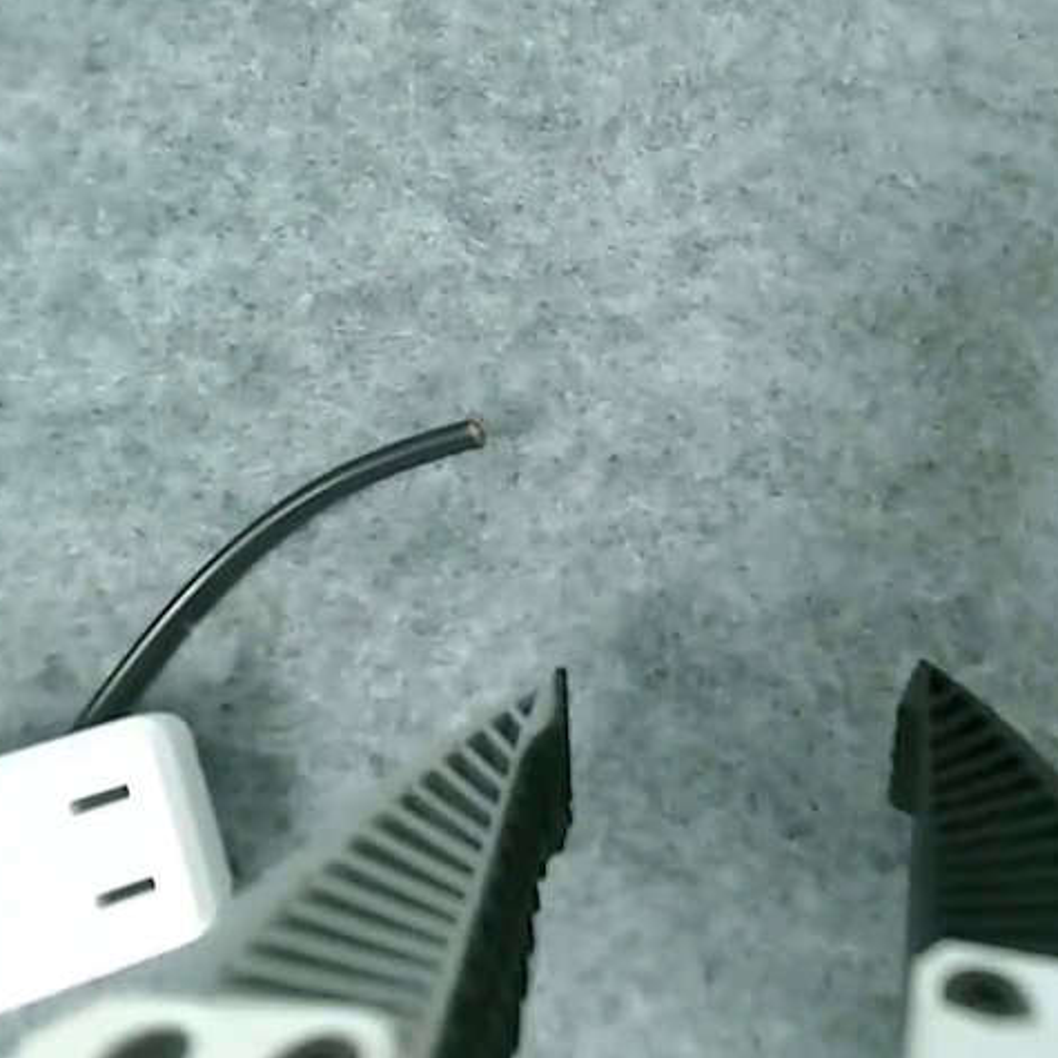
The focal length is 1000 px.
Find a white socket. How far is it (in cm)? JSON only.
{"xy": [67, 860], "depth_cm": 11.3}
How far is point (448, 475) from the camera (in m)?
0.14
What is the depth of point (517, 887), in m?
0.10
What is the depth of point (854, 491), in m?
0.14
